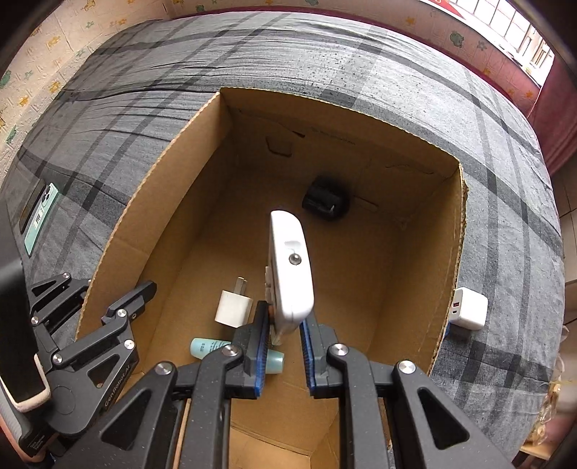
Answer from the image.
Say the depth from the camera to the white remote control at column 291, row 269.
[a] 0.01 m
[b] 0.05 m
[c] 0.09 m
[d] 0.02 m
[c] 0.09 m
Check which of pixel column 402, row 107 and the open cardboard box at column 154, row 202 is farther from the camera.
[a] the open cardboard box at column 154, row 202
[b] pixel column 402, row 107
[b] pixel column 402, row 107
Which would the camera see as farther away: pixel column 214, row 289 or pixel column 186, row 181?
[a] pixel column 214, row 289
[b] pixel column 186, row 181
[a] pixel column 214, row 289
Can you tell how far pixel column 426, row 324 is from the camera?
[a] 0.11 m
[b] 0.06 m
[a] 0.11 m
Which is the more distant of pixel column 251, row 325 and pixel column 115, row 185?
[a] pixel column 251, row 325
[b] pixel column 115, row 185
[b] pixel column 115, row 185
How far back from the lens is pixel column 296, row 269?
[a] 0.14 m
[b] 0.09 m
[b] 0.09 m
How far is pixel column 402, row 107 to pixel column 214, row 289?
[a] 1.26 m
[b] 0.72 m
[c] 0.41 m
[c] 0.41 m
